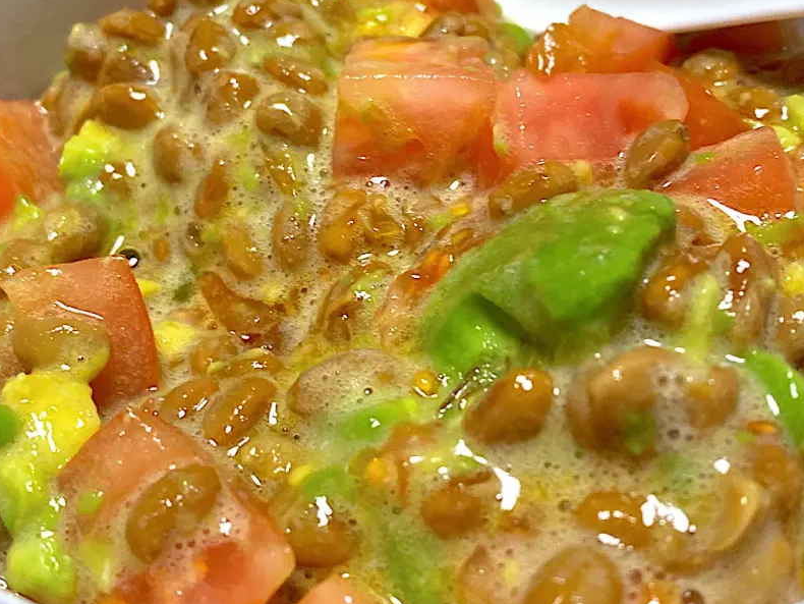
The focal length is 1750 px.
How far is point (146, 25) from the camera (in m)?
0.241
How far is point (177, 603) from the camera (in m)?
0.170
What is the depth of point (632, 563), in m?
0.166
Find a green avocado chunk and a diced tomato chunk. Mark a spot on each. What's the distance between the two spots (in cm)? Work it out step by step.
Green avocado chunk: pixel (546, 280), depth ≈ 17.8 cm
Diced tomato chunk: pixel (206, 558), depth ≈ 17.1 cm
Gap in the image plane ≈ 4.3 cm
Depth gap = 17.8 − 17.1 = 0.7 cm
Straight-line distance = √(gap in the image plane² + depth gap²) = √(4.3² + 0.7²) = 4.4 cm
